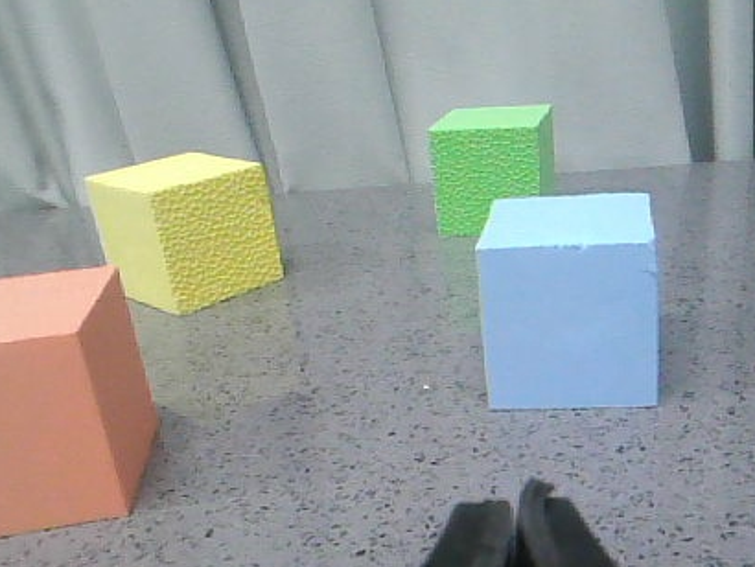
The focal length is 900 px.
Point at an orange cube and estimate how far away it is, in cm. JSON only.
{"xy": [37, 407], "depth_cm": 25.8}
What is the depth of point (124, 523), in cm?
27.5
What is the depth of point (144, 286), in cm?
43.9
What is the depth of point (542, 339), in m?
0.31
